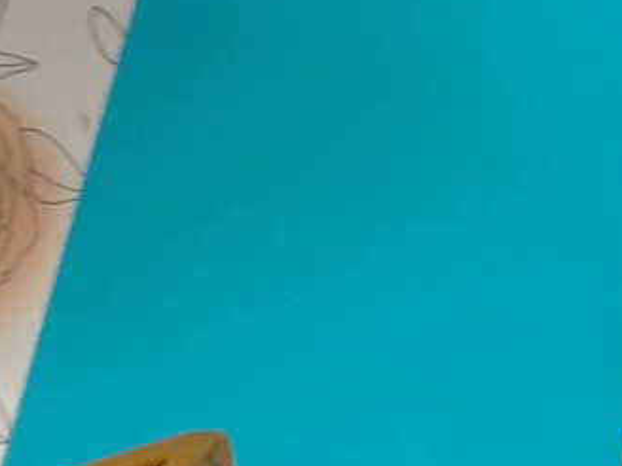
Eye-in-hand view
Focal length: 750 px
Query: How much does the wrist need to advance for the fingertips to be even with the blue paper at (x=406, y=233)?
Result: 83 mm
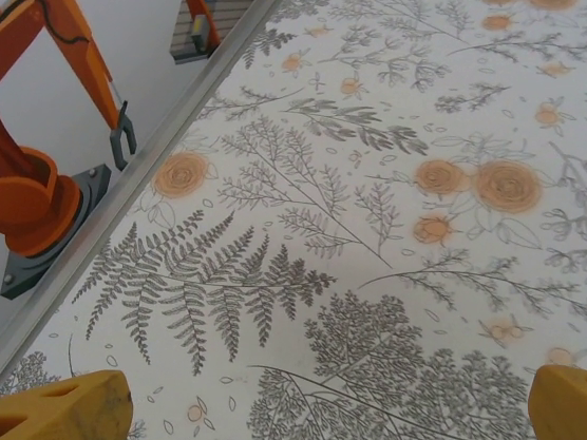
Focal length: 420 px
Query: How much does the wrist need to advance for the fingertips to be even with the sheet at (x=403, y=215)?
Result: 166 mm
